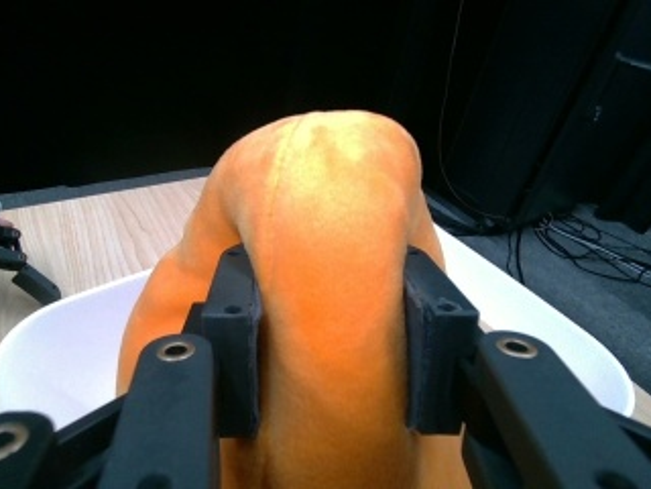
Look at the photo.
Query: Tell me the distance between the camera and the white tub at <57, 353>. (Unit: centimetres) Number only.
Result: 19.7
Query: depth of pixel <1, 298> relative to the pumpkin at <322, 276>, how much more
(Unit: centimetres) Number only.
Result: 29.1
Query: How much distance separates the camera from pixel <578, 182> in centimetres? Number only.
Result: 180.7
